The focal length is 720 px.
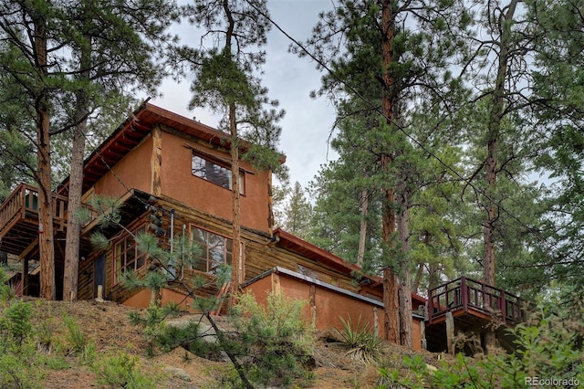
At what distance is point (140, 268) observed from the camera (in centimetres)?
1678

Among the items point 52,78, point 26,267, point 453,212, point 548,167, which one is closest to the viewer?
point 52,78

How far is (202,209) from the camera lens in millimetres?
18312

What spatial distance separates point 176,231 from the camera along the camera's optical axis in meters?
17.5

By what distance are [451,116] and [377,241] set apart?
45.9 ft

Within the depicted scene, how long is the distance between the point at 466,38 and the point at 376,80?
230 cm

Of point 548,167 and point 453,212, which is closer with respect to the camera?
point 548,167

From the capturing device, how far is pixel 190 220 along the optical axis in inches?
706

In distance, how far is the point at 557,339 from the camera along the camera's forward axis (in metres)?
5.26

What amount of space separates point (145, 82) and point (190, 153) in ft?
7.85

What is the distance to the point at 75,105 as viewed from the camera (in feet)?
55.2

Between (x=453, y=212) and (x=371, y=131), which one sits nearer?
(x=371, y=131)

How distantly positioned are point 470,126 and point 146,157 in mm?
8101

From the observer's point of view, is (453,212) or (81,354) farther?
(453,212)

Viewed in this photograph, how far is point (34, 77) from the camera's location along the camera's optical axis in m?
15.0

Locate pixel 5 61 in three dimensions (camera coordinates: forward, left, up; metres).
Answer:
(14.55, 5.78, 2.68)

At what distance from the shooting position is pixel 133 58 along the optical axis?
55.1 feet

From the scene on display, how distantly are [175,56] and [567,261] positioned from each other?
33.8 feet

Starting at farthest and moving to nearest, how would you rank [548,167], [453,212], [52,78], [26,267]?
[453,212] → [26,267] → [548,167] → [52,78]

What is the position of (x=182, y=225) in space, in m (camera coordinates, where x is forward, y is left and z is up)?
(17.69, 2.70, -0.75)

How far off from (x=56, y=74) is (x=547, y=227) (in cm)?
1198

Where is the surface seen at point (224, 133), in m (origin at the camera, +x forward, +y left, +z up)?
(16.92, 1.58, 1.43)

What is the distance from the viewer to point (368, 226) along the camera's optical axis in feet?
95.0
